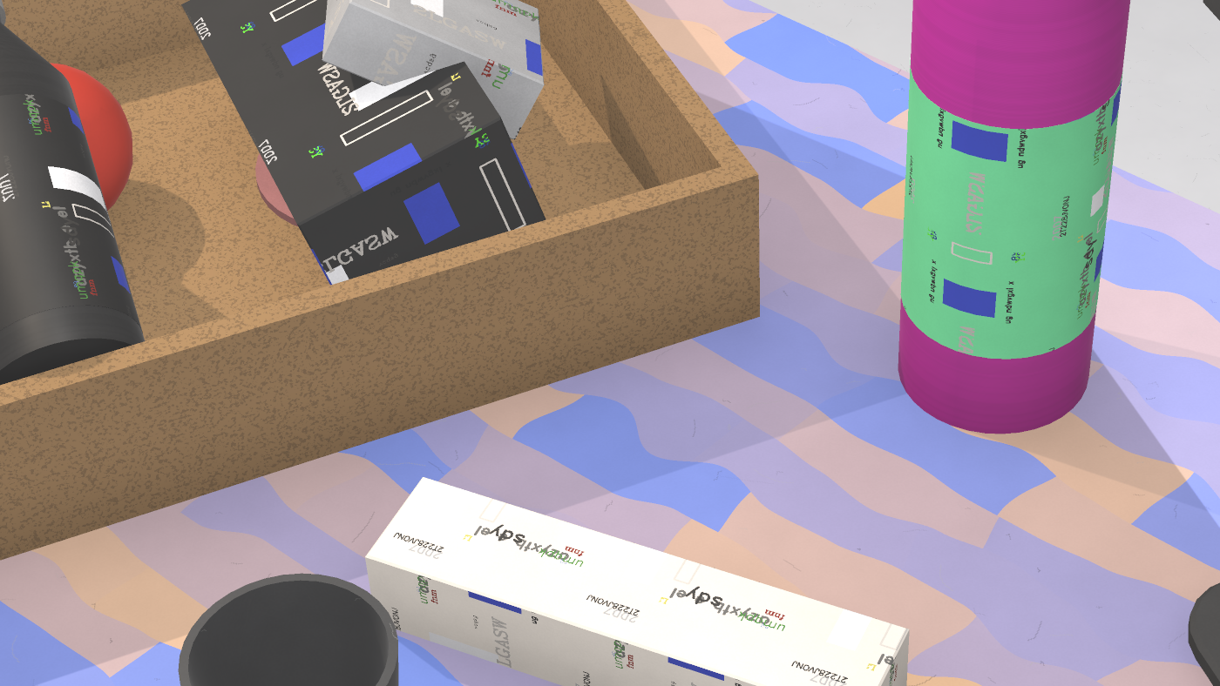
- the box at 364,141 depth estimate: 102.8 centimetres
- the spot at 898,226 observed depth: 109.1 centimetres
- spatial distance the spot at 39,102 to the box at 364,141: 12.8 centimetres
